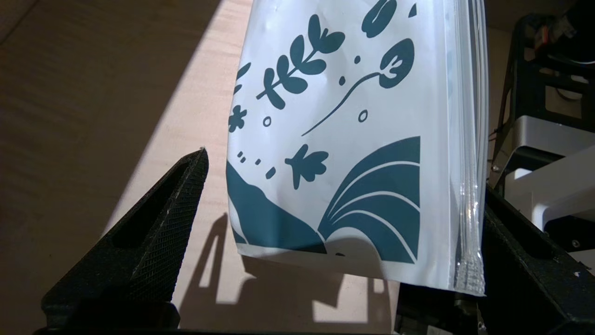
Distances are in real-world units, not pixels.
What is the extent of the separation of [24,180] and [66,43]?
0.394 feet

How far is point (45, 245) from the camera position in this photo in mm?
193

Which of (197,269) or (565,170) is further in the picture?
(565,170)

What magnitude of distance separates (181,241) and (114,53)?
8.91 inches

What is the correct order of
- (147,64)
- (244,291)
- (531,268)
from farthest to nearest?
(147,64) > (244,291) > (531,268)

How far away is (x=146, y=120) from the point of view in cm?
23.1

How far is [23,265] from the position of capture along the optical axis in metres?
0.187

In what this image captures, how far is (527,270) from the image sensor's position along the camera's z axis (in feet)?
0.230

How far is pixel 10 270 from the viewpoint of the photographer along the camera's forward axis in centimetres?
18.6

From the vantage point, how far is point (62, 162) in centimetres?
21.3

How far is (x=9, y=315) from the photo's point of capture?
17.8 centimetres

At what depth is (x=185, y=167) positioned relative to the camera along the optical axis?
0.107 metres

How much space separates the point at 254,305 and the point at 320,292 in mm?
44

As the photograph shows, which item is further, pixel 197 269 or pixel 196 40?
pixel 196 40

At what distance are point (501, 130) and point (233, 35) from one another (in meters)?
0.425

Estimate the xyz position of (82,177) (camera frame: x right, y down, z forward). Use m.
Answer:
(-0.153, 0.006, 0.211)

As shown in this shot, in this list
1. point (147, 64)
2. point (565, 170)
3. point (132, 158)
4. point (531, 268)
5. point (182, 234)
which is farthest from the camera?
point (565, 170)

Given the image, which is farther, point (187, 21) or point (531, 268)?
point (187, 21)

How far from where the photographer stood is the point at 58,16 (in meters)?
0.258

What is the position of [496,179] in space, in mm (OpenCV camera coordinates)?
(285, 15, 440)

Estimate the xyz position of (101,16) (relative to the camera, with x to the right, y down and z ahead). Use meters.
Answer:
(-0.173, -0.133, 0.262)

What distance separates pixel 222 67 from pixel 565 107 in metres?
0.503

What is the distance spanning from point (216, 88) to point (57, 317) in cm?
21.1
